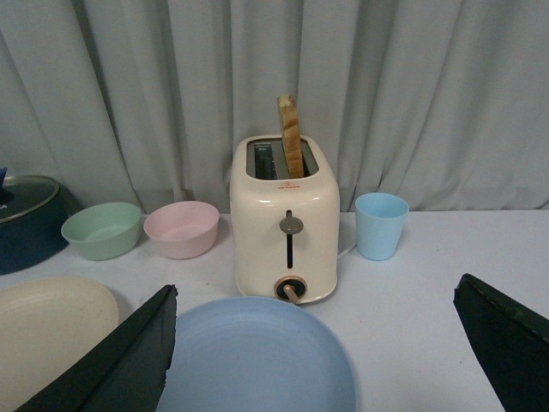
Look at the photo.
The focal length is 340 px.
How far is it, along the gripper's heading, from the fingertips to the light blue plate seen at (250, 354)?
16.8 cm
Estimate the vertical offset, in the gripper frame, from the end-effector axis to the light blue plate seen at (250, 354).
25.3 cm down
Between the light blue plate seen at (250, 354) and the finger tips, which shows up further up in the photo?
The finger tips
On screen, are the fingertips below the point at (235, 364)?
No
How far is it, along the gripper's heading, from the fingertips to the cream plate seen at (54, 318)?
22.2 cm
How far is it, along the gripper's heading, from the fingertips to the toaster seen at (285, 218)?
23.1 cm
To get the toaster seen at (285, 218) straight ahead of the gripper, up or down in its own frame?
Down
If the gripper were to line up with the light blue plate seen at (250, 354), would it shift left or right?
Left
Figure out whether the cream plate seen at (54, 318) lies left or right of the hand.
Left
